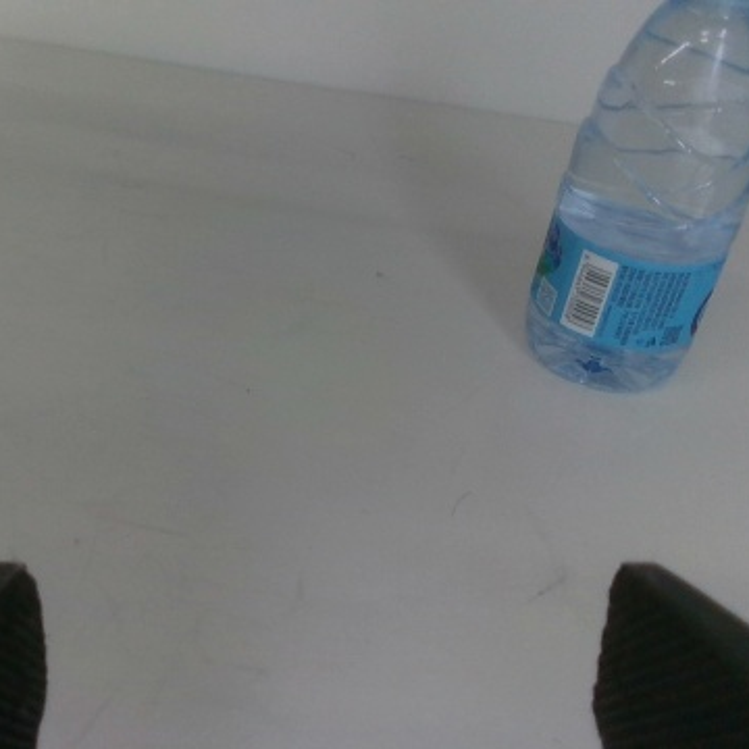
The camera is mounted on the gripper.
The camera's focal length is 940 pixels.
In the wrist view, the vertical jog that puts the tool tip in line with the bottle located at [660, 175] is 2.2 cm up.
Along where the gripper points, the separation between its tips and the bottle located at [660, 175] is 22.5 cm.
Centering the tool tip on the bottle located at [660, 175] calls for a sideways translation of 12.3 cm right.
